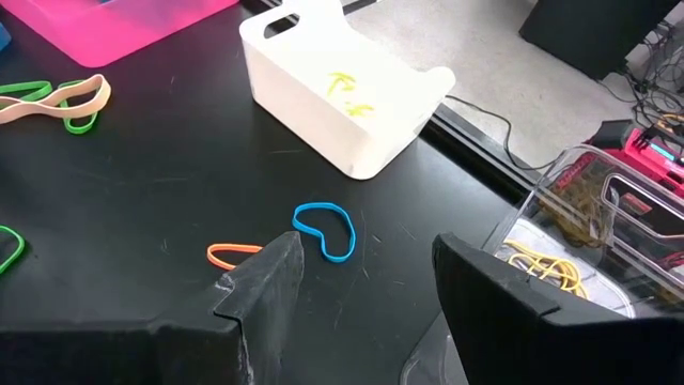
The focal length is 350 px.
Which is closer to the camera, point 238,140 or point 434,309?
point 434,309

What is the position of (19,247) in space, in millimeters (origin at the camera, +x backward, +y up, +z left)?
(-264, -44, 246)

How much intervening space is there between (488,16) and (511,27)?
16.4 cm

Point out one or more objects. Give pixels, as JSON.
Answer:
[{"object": "blue band", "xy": [325, 231]}]

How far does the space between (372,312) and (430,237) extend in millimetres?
97

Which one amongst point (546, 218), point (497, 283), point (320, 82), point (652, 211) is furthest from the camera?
point (320, 82)

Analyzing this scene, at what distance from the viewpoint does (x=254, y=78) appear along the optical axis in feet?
1.199

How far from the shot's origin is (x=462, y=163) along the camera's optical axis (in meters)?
0.402

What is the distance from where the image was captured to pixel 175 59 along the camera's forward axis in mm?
413

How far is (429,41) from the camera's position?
6.700ft

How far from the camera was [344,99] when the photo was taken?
412mm

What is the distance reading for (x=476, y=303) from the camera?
7.8 cm

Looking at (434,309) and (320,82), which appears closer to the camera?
(434,309)

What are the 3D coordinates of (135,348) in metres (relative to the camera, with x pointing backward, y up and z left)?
(-0.034, -0.016, 0.020)

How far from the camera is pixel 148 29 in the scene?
402 mm

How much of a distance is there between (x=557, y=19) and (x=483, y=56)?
0.504 metres

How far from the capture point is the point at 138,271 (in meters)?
0.275

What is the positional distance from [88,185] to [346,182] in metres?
0.237
